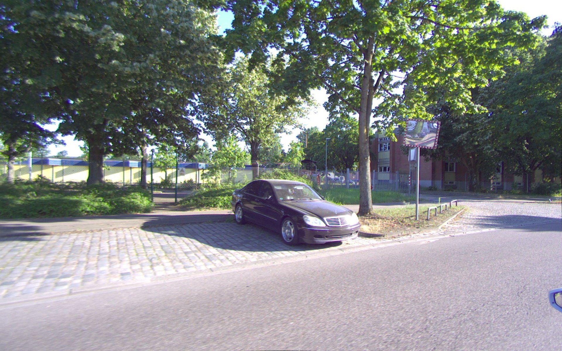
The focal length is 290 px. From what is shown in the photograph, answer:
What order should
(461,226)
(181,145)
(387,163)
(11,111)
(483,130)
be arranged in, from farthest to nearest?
1. (387,163)
2. (483,130)
3. (181,145)
4. (11,111)
5. (461,226)

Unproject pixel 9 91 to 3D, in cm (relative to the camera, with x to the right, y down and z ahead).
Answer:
(-1214, -365, 1277)

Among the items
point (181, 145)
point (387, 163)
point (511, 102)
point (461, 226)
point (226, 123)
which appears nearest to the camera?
point (461, 226)

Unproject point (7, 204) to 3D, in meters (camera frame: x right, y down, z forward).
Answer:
(-8.66, 0.81, 9.06)

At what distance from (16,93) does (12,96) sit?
12.4 inches

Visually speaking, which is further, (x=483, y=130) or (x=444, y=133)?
(x=444, y=133)

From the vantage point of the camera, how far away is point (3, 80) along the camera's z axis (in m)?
9.84

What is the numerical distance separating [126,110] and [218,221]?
4928 millimetres

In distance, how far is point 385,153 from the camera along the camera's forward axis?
1972 inches

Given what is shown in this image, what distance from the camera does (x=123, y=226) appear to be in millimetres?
8098

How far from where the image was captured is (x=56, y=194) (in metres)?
10.4

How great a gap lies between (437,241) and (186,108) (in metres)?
14.0

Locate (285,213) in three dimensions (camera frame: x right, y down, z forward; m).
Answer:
(0.06, 0.84, 7.01)

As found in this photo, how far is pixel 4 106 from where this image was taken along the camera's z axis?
479 inches

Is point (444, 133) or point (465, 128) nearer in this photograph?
point (465, 128)

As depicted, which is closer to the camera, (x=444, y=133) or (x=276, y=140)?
(x=276, y=140)

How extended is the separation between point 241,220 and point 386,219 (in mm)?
4817

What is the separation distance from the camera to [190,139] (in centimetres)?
1583

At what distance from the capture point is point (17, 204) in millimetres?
9224

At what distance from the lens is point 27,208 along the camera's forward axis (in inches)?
368

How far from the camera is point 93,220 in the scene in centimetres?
864

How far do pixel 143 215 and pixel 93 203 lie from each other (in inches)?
84.9

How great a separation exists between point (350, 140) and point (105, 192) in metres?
41.3
